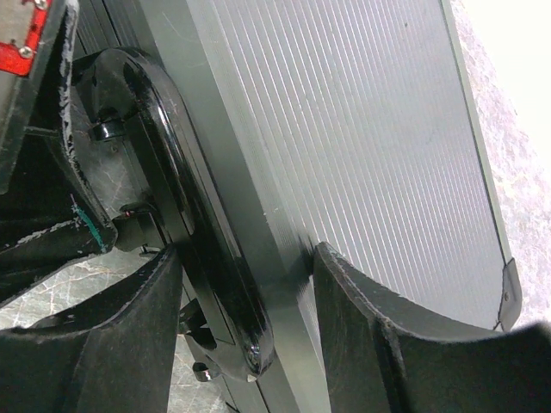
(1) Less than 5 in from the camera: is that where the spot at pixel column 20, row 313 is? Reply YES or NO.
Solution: NO.
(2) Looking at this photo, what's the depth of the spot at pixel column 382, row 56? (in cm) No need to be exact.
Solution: I'd say 19 cm.
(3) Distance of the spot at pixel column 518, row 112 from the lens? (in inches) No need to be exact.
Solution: The depth is 22 in.
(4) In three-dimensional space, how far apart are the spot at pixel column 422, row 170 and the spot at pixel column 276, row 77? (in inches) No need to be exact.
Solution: About 4 in, straight-line.
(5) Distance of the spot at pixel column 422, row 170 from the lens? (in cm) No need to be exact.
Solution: I'd say 20 cm.
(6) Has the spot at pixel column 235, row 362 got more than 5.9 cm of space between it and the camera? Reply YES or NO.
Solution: YES.
